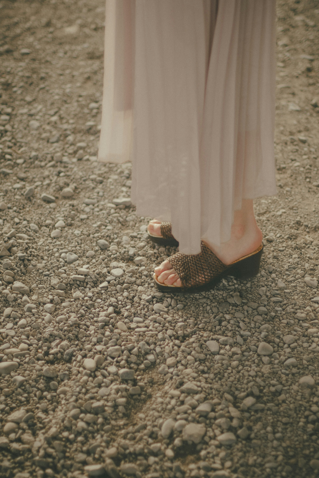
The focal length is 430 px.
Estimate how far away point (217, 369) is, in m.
0.801
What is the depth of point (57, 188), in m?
1.208
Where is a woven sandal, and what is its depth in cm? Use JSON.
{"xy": [208, 269], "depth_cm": 90.1}
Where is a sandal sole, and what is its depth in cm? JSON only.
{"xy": [232, 269], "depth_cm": 92.3}
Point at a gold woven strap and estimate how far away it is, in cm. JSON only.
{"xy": [197, 266], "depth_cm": 89.9}
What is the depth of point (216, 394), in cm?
76.6
